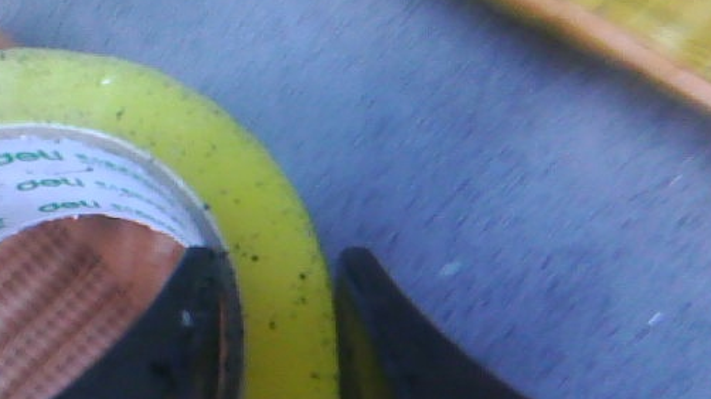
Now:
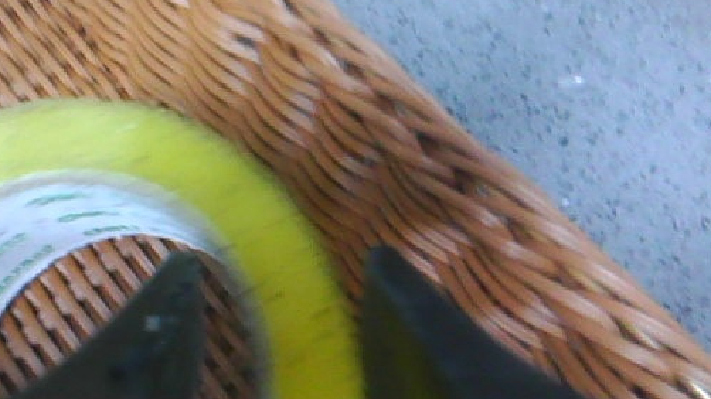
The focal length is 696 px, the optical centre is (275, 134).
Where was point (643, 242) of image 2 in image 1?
hidden
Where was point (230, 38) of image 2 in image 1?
hidden
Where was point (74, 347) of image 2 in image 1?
on the gripper
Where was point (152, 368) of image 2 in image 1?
on the gripper
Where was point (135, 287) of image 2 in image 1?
on the gripper
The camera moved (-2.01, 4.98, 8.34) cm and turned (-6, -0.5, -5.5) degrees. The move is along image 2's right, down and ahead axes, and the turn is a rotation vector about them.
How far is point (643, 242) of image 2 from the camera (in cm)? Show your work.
In image 1: hidden, so can't triangulate
Depth ≈ 19.2 cm
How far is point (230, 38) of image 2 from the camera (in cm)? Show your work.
In image 1: hidden, so can't triangulate
Depth ≈ 16.1 cm
